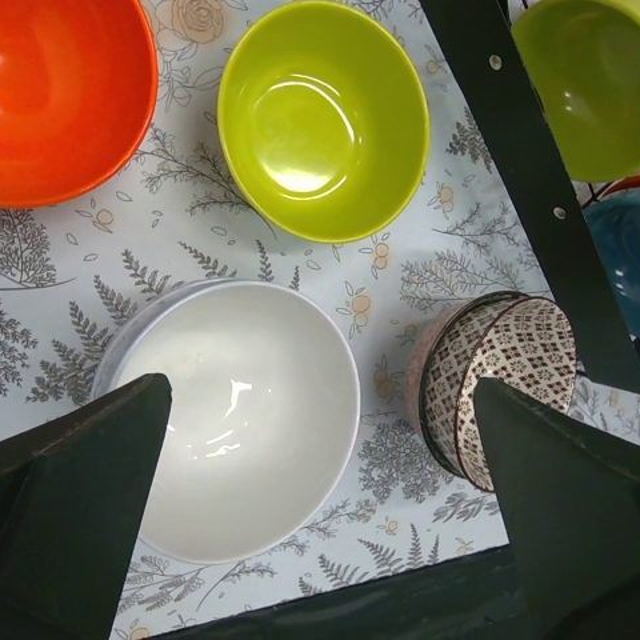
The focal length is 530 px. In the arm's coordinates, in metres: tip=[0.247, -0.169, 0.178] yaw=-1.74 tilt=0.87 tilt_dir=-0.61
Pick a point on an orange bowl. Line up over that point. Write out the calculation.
Orange bowl: pixel (16, 94)
Where the gripper would land: (214, 337)
Gap right in the image ≈ -0.079 m
Gap up in the image ≈ 0.106 m
Image right, in the arm's axes = (cos(yaw), sin(yaw)) = (cos(-1.74), sin(-1.74)) = (-0.168, -0.986)
Image up, in the arm's axes = (-sin(yaw), cos(yaw)) = (0.986, -0.168)
Move = gap right × image right + gap up × image up = -0.079 × (-0.168, -0.986) + 0.106 × (0.986, -0.168) = (0.118, 0.060) m
New position = tip + move = (0.247, -0.169) + (0.118, 0.060) = (0.365, -0.109) m
Distance to move = √(0.118² + 0.060²) = 0.132 m
Lined up before the move (within 0.02 m)? 0.132 ≥ 0.02, so no
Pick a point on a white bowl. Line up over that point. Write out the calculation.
White bowl: pixel (244, 414)
Where the gripper would land: (214, 337)
Gap right in the image ≈ 0.016 m
Gap up in the image ≈ -0.041 m
Image right, in the arm's axes = (cos(yaw), sin(yaw)) = (cos(-1.74), sin(-1.74)) = (-0.168, -0.986)
Image up, in the arm's axes = (-sin(yaw), cos(yaw)) = (0.986, -0.168)
Move = gap right × image right + gap up × image up = 0.016 × (-0.168, -0.986) + (-0.041) × (0.986, -0.168) = (-0.043, -0.009) m
New position = tip + move = (0.247, -0.169) + (-0.043, -0.009) = (0.204, -0.178) m
Distance to move = √((-0.043)² + (-0.009)²) = 0.044 m
Lined up before the move (within 0.02 m)? 0.044 ≥ 0.02, so no
